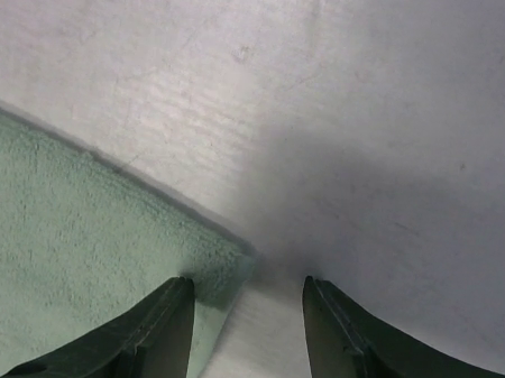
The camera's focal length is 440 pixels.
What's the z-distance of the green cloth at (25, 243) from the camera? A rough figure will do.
18 cm.

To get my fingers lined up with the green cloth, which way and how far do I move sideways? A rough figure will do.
9 cm left.

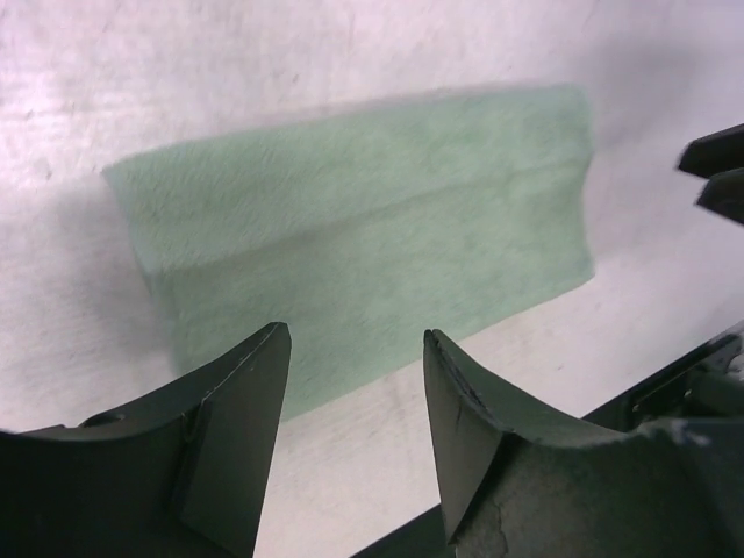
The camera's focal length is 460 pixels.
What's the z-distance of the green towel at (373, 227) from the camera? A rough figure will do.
24 cm.

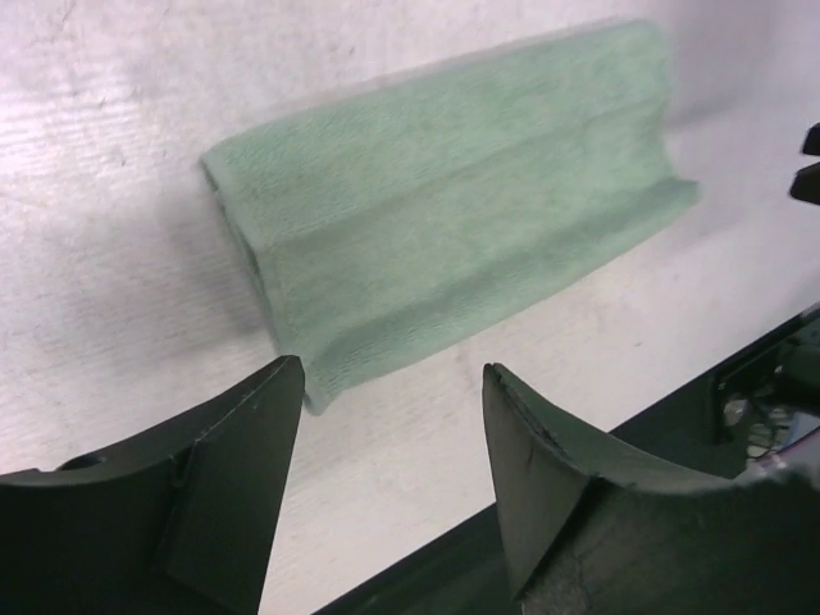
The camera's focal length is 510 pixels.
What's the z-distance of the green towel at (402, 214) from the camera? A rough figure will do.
25 cm.

